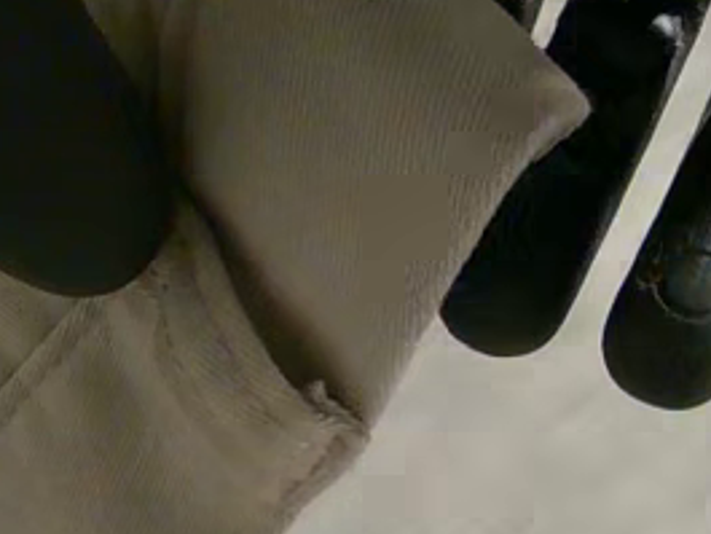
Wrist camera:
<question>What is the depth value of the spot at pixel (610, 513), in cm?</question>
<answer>approximately 60.5 cm</answer>
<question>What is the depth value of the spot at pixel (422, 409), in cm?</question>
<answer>approximately 61.3 cm</answer>
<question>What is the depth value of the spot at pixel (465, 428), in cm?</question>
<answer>approximately 61.3 cm</answer>
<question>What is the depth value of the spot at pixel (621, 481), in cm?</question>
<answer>approximately 61.4 cm</answer>
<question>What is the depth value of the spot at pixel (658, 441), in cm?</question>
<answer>approximately 63.2 cm</answer>
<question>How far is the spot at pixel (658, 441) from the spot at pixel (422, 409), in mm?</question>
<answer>approximately 147 mm</answer>
